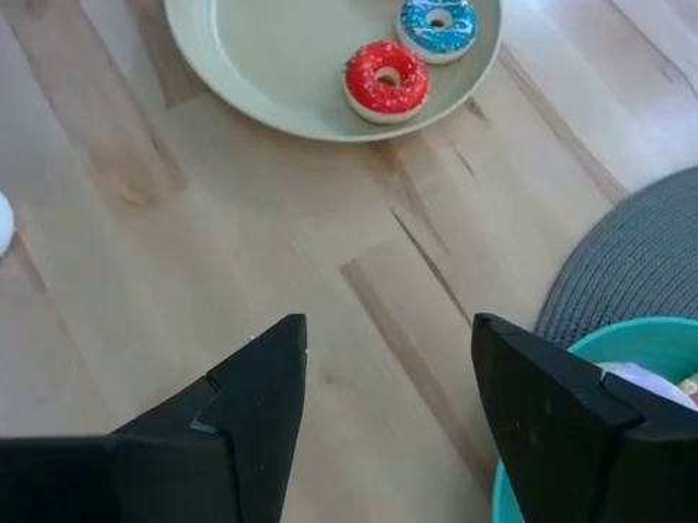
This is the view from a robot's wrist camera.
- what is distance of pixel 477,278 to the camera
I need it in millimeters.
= 265
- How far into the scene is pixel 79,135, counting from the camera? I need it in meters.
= 0.262
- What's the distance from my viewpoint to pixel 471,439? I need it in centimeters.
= 24.1
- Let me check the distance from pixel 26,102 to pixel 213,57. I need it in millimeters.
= 105
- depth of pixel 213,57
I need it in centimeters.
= 27.4
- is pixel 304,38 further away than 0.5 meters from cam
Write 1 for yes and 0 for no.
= 0
